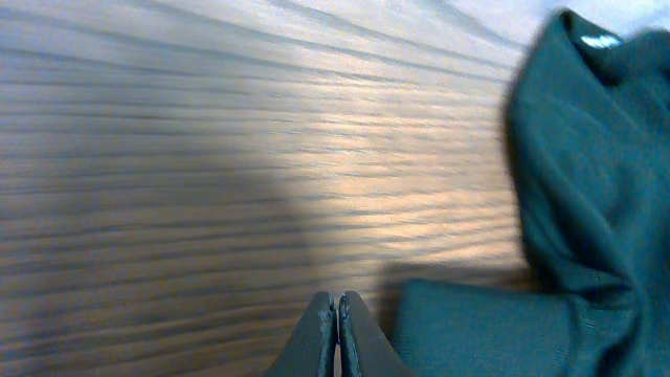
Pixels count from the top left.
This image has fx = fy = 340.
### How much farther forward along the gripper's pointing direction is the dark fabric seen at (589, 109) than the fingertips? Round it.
13cm

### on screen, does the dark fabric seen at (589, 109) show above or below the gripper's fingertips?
above

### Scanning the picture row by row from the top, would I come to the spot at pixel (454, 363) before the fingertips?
no

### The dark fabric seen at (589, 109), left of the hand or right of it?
right

